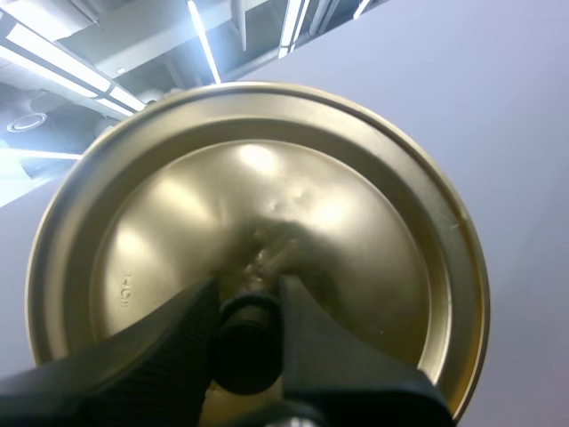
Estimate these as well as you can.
the spot at (537, 409)/the gold lid at (268, 205) closer to camera ... the gold lid at (268, 205)
depth of the spot at (28, 168) ... 132.8 inches
the spot at (440, 186) depth estimate ... 5.4 inches
the spot at (540, 31) range from camera ... 19.5 inches
depth at the spot at (33, 36) ... 72.5 inches
